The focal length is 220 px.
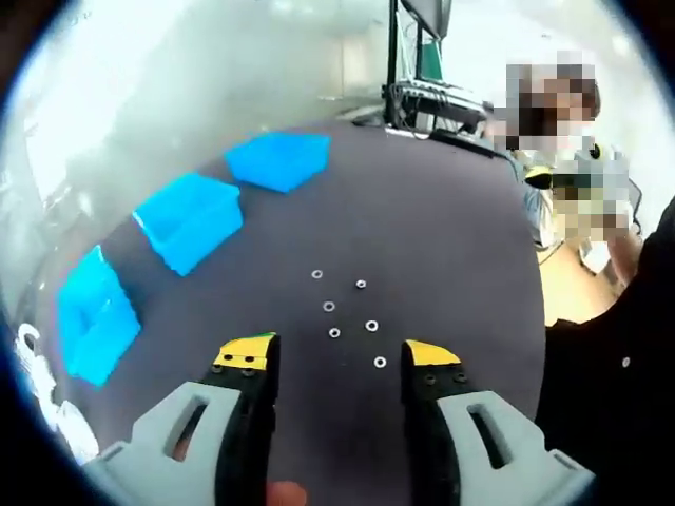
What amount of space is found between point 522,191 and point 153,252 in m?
0.682

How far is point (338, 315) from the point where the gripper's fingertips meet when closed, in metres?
0.060

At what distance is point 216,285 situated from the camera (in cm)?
20.3

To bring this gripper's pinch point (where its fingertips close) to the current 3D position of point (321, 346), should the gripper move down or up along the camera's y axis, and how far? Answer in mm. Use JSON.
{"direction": "down", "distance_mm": 30}

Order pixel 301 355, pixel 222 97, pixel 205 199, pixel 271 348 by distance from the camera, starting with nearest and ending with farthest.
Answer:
pixel 271 348, pixel 301 355, pixel 205 199, pixel 222 97

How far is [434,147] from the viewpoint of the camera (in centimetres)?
49.1

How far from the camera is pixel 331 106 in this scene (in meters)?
0.848

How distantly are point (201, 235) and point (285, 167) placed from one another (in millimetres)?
149

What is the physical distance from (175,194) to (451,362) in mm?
397

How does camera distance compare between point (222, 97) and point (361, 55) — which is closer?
point (222, 97)

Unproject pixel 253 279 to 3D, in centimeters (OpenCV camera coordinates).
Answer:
(-9.0, 3.6, 21.0)

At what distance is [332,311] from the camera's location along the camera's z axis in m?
0.186

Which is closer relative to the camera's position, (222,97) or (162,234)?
(162,234)

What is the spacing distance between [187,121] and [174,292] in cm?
43.1

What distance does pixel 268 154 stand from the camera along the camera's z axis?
41.9 cm

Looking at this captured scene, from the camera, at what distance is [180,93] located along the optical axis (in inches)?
12.53

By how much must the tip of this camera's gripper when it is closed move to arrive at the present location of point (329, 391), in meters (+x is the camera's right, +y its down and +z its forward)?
(-0.008, 0.056, 0.012)

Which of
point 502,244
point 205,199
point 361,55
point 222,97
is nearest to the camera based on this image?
point 502,244

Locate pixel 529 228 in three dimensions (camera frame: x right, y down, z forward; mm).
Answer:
(301, -26, 270)

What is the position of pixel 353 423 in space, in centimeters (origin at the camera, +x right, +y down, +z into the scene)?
(0.7, 12.4, 11.9)

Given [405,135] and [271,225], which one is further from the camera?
[405,135]

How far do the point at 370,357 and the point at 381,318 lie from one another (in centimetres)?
3.6

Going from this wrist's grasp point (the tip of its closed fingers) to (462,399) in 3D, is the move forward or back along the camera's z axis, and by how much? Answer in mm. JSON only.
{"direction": "back", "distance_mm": 69}

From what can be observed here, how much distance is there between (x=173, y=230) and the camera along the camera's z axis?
0.270m

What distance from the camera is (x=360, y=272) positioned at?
218 millimetres

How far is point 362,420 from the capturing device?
4.73 inches

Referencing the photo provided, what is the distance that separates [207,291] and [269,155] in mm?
324
